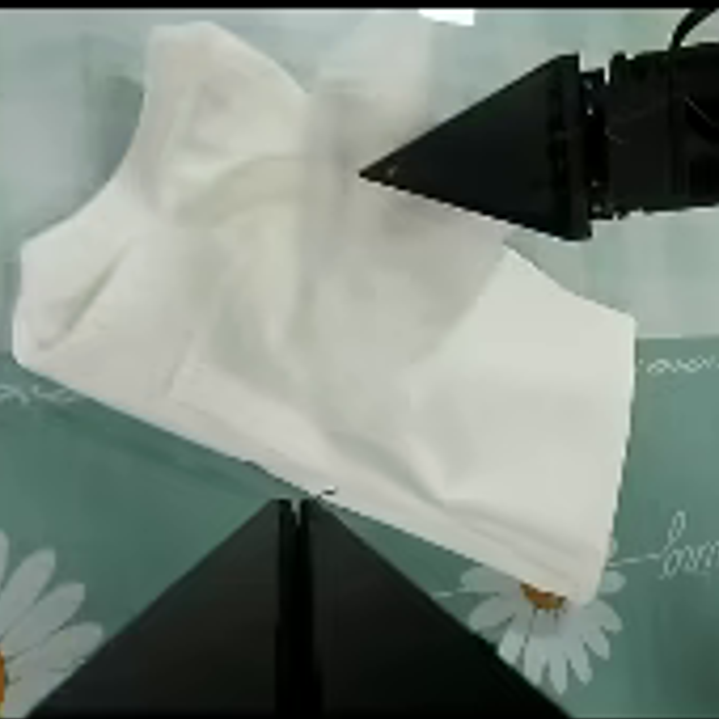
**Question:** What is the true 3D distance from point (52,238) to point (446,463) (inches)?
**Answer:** 8.4

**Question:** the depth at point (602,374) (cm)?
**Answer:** 56.7

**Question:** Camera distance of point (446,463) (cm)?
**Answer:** 50.0

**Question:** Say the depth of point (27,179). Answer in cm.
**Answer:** 44.6

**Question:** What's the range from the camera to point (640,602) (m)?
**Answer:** 0.589

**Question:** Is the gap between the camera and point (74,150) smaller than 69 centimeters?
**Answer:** yes

